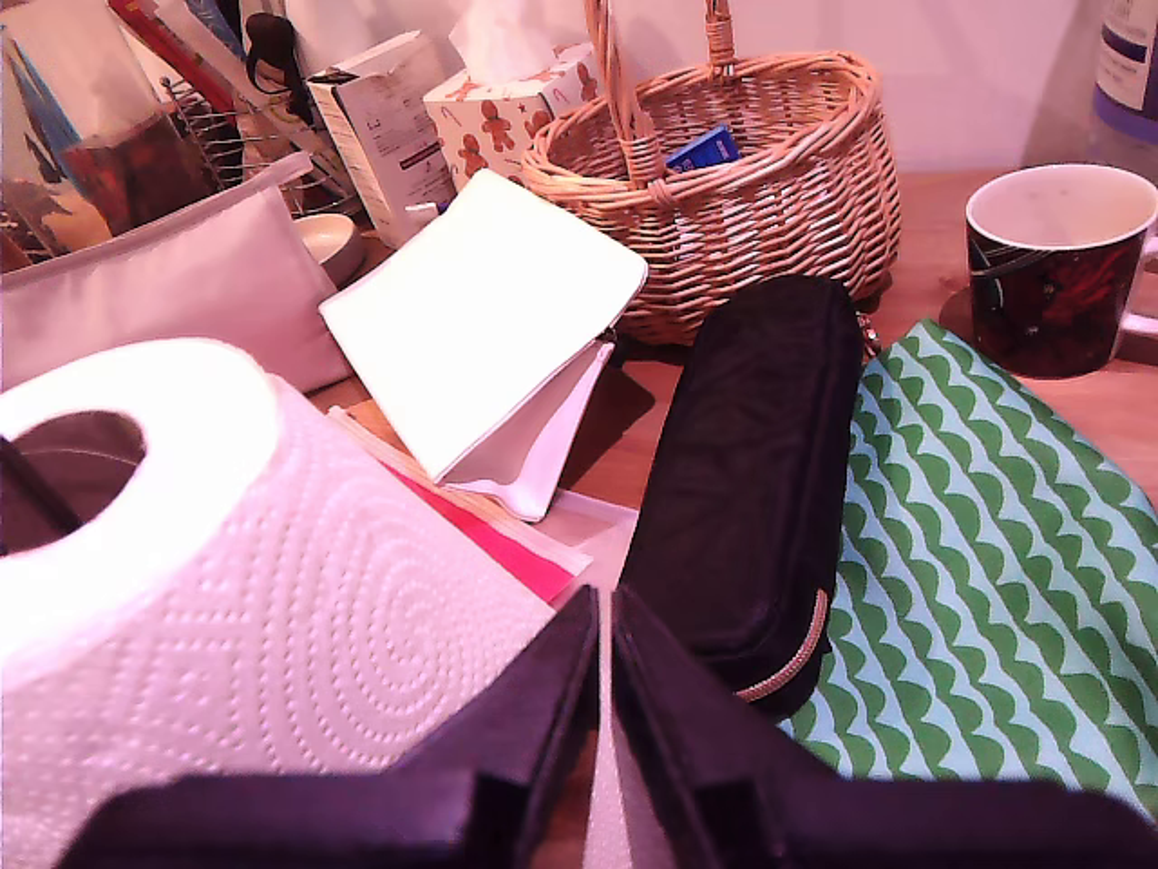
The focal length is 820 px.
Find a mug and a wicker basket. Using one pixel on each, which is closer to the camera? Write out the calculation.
Mug: pixel (1059, 263), depth ≈ 36.7 cm
Wicker basket: pixel (724, 181), depth ≈ 41.0 cm
Comparison: 36.7 < 41.0
Closer to the camera: mug
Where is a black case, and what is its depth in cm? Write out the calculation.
Pixel: (762, 469)
Edges: (648, 479), (842, 504)
Span in pixels = √((842 − 648)² + (504 − 479)²) = 196 px
True span ≈ 8.4 cm
Depth = focal length × true span / span in pixels = 820 × 8.4 / 196 = 35.1 cm
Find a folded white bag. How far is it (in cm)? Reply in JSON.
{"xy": [482, 315], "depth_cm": 44.5}
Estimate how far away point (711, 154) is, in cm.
55.3
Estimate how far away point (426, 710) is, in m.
0.173
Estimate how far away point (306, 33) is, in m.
0.673
